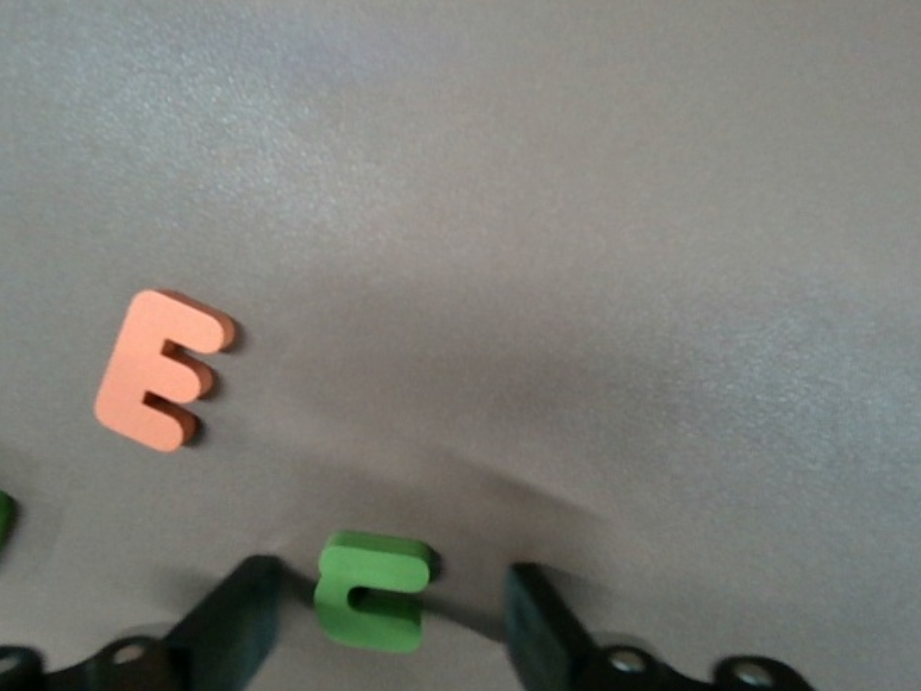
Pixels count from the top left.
Q1. Would you mind estimating how wide the orange letter near (148, 373) is (cm)? Roughly is fine.
A1. 2 centimetres

Q2. Please tell me how long the orange letter near (148, 373) is.
A. 1 centimetre
B. 3 centimetres
C. 2 centimetres
A2. B. 3 centimetres

Q3. Tell me the distance between the orange letter near (148, 373) and the small green letter near (358, 561).
A. 6 centimetres
B. 4 centimetres
A3. A. 6 centimetres

